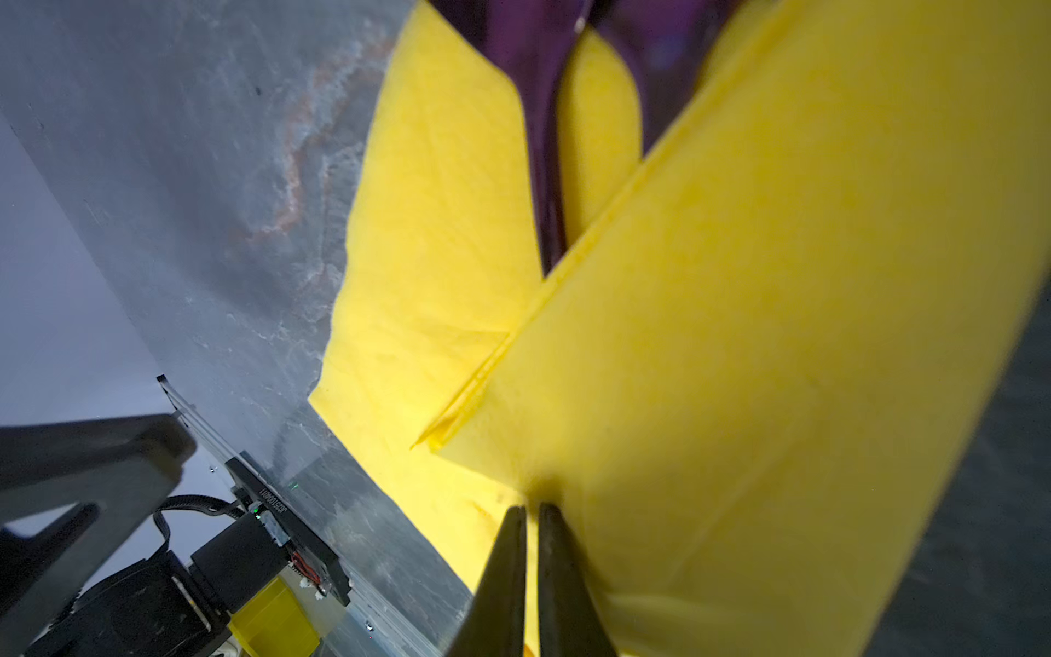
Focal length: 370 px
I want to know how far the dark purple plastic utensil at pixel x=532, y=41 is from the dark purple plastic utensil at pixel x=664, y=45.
Approx. 18 mm
